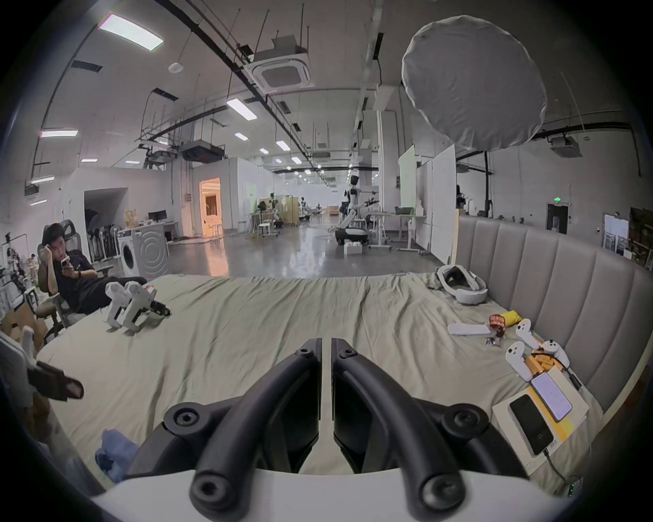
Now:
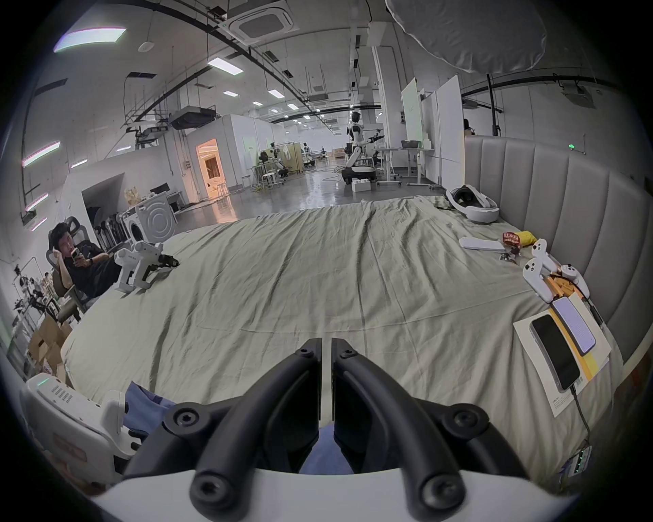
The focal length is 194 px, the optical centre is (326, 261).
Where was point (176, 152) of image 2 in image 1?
[180, 182]
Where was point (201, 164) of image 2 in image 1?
[201, 200]
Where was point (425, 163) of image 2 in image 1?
[416, 229]
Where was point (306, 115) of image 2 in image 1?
[307, 170]
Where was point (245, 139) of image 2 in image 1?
[247, 185]
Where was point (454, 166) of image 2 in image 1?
[444, 233]
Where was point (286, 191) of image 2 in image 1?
[279, 244]
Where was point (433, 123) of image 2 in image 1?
[427, 189]
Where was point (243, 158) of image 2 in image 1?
[242, 203]
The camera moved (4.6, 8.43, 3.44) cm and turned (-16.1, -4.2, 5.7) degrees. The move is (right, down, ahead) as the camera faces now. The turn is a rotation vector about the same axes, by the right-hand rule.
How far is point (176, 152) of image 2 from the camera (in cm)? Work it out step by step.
In image 1: (180, 182)
Lens distortion: too large to triangulate
Depth ≈ 482.4 cm
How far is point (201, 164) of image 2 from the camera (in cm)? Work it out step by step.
In image 1: (201, 200)
Lens distortion: too large to triangulate
Depth ≈ 569.5 cm
